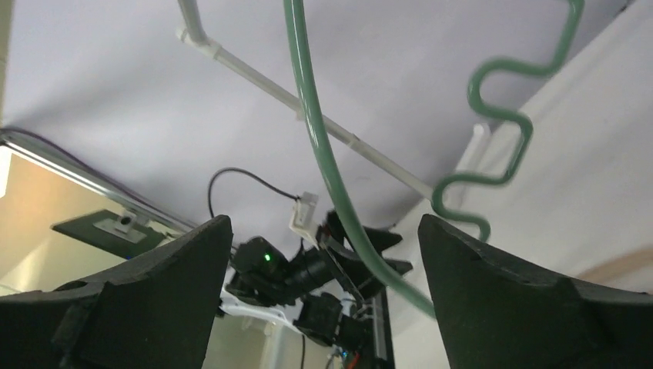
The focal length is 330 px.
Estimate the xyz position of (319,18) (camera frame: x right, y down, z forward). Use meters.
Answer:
(-0.020, -0.327, 0.648)

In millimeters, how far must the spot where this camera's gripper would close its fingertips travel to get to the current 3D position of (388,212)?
767

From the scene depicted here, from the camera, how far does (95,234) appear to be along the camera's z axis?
0.83m

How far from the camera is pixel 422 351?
0.54 metres

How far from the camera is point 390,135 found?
2.546 ft

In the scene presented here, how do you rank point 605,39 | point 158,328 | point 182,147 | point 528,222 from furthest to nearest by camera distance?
point 182,147, point 605,39, point 528,222, point 158,328

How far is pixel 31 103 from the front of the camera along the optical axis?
0.78 m

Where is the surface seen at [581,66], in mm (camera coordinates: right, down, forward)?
(430, -203, 561)

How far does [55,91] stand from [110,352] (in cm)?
94.2

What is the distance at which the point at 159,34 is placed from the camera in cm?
67.7

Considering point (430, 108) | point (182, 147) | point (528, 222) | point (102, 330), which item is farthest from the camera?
point (182, 147)

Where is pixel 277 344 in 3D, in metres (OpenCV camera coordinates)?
(-0.165, 0.508, 1.052)

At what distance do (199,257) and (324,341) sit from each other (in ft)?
1.91

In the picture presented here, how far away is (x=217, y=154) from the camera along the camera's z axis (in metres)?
0.83

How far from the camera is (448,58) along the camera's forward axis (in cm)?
67.6

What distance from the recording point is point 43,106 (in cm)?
78.2

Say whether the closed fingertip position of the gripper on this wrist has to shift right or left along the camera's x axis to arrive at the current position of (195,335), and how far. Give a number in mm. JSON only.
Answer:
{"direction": "left", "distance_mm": 42}

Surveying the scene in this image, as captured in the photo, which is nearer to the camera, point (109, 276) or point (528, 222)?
point (109, 276)

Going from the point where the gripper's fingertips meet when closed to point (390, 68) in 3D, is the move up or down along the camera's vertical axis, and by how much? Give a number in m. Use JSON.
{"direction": "up", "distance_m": 0.260}

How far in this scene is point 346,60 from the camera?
0.69 m

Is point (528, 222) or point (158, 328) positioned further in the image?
point (528, 222)

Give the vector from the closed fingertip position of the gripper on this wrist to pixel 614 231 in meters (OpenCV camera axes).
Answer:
(0.334, 0.038, 0.233)

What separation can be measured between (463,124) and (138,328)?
2.547 feet

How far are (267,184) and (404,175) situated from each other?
387mm

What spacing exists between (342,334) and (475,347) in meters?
0.60

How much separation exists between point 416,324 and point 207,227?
548 millimetres

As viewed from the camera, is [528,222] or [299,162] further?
[299,162]
